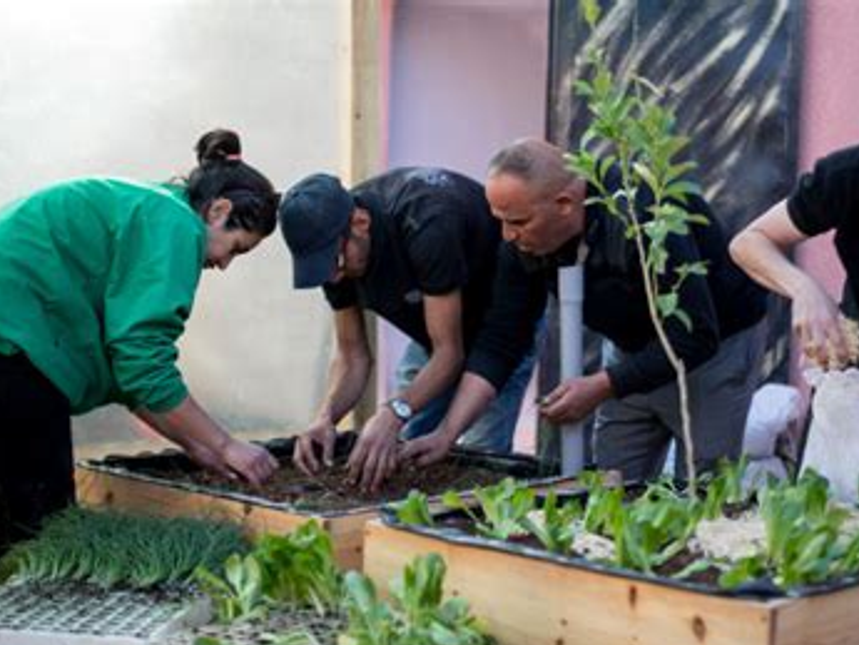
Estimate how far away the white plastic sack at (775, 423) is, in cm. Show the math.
Edge pixels: (780, 383), (760, 458)
Real size ~ 22.1 cm
Size in the image = sqrt((780 - 760)**2 + (458 - 383)**2) = 78 px
Focal length ~ 1580 px
Distance = focal length * real size / size in the image = 1580 * 22.1 / 78 = 447.7 cm
